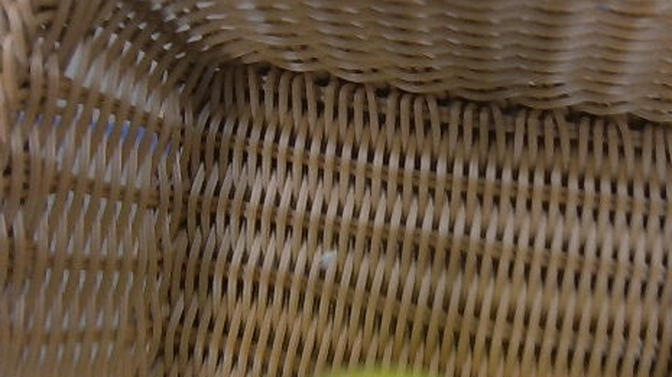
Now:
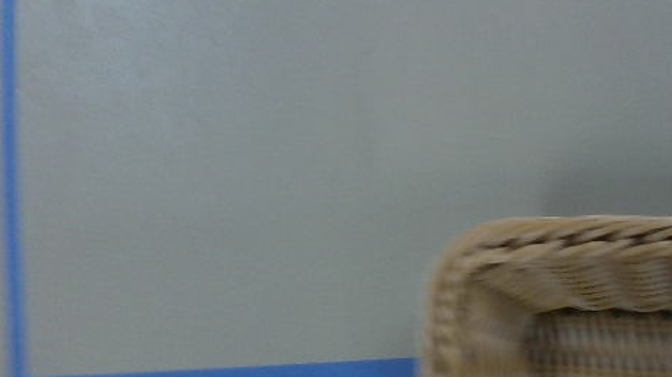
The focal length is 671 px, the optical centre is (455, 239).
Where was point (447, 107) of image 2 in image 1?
out of view
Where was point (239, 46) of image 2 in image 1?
out of view
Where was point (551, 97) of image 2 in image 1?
out of view
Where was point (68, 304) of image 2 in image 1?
out of view
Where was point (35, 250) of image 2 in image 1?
out of view
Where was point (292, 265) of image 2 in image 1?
out of view
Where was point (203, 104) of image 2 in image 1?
out of view
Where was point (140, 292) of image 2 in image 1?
out of view
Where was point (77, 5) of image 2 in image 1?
out of view
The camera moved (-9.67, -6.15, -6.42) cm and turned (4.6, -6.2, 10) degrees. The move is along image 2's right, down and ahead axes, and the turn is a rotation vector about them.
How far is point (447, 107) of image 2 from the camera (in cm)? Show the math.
Same point in image 1: out of view, so can't triangulate
Estimated depth ~ 32.4 cm
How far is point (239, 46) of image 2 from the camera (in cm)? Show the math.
Same point in image 1: out of view, so can't triangulate
Estimated depth ~ 34.3 cm
